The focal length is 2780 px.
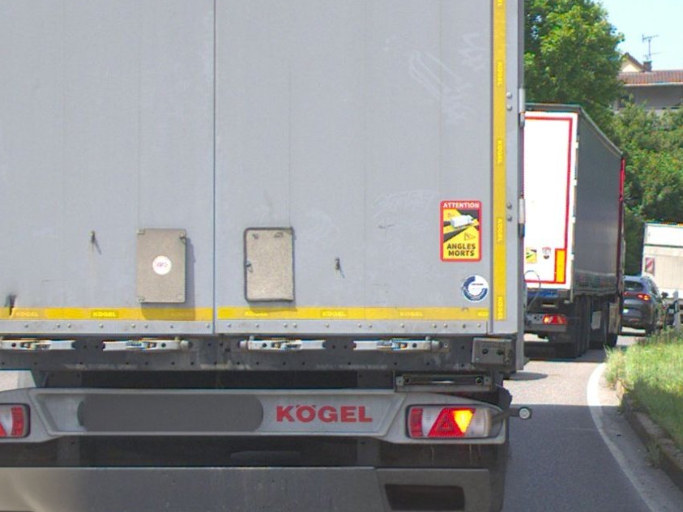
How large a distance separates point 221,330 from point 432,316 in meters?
0.87

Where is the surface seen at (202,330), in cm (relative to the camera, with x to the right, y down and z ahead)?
(-57, 30, 1139)

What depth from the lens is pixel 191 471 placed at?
1230 cm

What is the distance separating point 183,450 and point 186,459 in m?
0.63

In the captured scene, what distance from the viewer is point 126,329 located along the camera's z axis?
1139 centimetres

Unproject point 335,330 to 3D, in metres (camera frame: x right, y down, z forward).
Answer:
(-0.03, 0.31, 11.46)

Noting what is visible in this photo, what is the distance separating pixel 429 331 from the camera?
37.8 feet

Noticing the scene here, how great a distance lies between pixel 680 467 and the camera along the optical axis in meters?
19.5

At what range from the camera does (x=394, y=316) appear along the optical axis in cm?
1130

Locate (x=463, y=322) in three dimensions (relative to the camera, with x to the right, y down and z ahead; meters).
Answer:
(0.50, 0.27, 11.32)

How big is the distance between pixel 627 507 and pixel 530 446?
200 inches

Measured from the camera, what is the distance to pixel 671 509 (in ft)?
53.5

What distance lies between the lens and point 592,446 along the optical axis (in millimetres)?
21738

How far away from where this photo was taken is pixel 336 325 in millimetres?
11317

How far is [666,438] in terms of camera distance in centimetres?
2264
